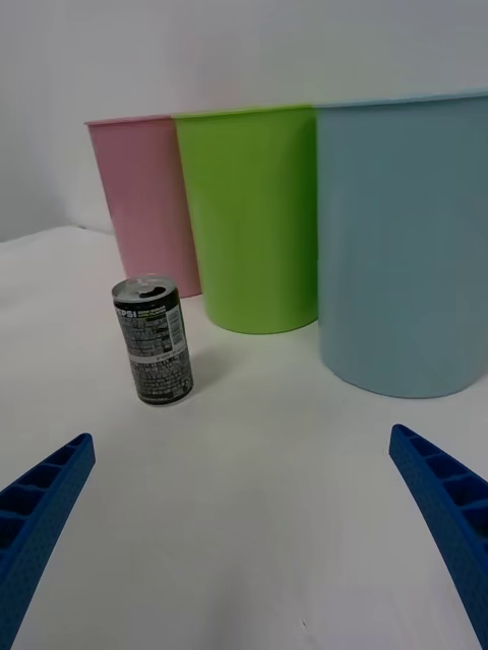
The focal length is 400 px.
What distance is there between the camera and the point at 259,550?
0.747 ft

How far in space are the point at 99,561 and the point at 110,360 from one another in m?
0.225

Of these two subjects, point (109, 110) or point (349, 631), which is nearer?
point (349, 631)

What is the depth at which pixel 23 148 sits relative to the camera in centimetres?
94.2

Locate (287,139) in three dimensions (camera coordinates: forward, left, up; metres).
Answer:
(0.344, -0.041, 0.164)

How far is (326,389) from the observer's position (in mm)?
351

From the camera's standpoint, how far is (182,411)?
1.115 ft

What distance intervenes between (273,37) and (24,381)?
46.8 centimetres

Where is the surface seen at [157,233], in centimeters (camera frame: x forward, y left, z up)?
(49.7, 10.3, 11.8)

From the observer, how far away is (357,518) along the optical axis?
9.47 inches

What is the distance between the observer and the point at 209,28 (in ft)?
1.643

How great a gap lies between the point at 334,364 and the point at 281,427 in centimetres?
8.7

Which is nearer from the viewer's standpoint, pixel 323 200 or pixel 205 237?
pixel 323 200

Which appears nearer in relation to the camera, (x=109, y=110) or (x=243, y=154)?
(x=243, y=154)

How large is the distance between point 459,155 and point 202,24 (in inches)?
16.97

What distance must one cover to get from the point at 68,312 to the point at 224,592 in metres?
0.426

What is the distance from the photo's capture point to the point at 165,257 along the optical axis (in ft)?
1.684

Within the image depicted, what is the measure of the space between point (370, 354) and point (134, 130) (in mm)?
344

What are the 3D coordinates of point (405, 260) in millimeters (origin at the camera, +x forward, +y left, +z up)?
(277, -115, 47)

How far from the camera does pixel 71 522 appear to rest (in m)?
0.254

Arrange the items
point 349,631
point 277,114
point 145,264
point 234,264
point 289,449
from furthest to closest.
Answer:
point 145,264, point 234,264, point 277,114, point 289,449, point 349,631

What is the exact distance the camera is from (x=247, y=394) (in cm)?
35.4

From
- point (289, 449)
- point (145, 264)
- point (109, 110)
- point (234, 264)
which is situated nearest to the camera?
point (289, 449)
